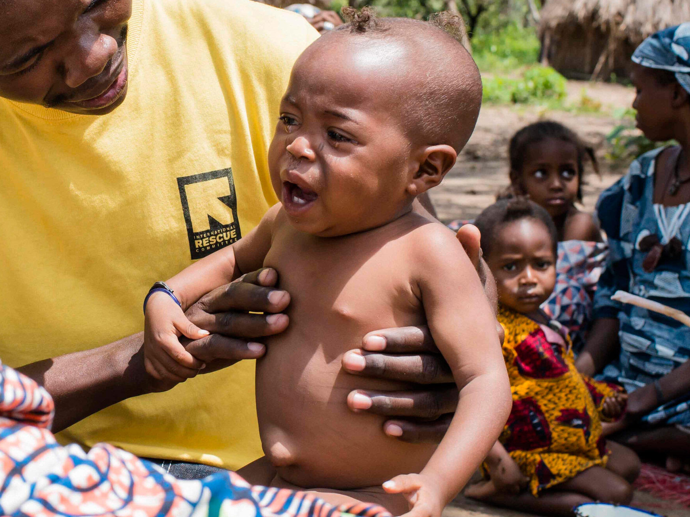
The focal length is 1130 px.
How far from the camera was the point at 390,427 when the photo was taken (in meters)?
2.19

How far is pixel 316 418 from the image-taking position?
2.26m

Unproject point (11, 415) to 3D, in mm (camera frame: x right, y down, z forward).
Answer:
(-346, 164, 1155)

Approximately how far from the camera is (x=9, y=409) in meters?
1.14

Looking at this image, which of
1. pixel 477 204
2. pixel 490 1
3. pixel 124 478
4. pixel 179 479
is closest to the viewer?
pixel 124 478

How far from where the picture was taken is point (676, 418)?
4997mm

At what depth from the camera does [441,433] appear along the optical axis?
7.29ft

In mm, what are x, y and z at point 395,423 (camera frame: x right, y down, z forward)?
(93, 311, 2205)

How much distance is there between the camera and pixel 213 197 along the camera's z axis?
2412mm

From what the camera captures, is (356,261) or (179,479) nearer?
(179,479)

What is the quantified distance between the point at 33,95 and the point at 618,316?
381 centimetres

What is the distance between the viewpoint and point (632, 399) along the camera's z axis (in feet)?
16.5

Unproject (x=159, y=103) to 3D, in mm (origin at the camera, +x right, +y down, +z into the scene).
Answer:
(-386, -323, 2318)

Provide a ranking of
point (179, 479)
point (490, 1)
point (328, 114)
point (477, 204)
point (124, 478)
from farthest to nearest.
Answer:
1. point (490, 1)
2. point (477, 204)
3. point (328, 114)
4. point (179, 479)
5. point (124, 478)

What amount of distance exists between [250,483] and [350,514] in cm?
99

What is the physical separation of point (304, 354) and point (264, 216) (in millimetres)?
322

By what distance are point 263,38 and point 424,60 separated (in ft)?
1.16

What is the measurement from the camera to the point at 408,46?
2.29m

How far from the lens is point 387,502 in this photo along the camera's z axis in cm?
210

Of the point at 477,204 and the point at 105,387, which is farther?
the point at 477,204

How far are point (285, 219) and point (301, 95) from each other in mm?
279

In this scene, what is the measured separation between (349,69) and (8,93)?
0.67 metres

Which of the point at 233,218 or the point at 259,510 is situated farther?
the point at 233,218
